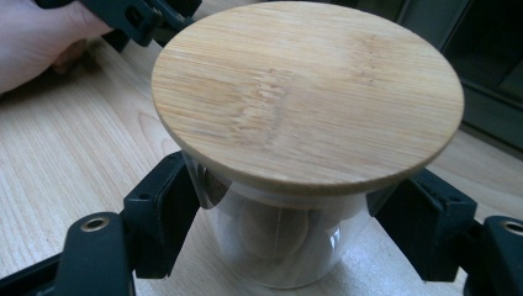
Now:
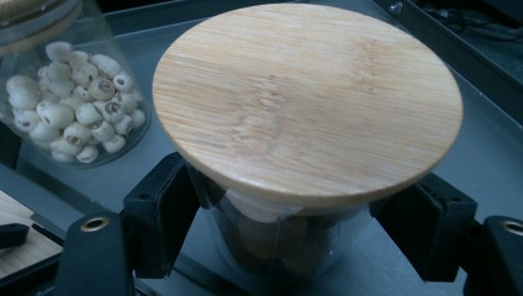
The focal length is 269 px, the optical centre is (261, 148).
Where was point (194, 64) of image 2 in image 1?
moved
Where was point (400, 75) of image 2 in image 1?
moved
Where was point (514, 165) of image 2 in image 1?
out of view
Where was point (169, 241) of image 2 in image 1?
on the gripper
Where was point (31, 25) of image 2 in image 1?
out of view
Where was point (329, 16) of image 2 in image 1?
moved
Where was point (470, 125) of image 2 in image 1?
out of view
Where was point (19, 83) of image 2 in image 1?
out of view
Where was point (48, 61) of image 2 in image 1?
out of view
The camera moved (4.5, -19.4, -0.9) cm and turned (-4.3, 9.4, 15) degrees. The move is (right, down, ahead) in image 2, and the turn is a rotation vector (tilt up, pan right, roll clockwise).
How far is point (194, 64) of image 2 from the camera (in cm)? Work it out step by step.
Match in image 1: it moved, so can't triangulate
Estimated depth ≈ 5.8 cm
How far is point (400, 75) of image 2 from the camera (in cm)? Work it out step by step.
Match in image 1: it moved, so can't triangulate
Estimated depth ≈ 5.3 cm
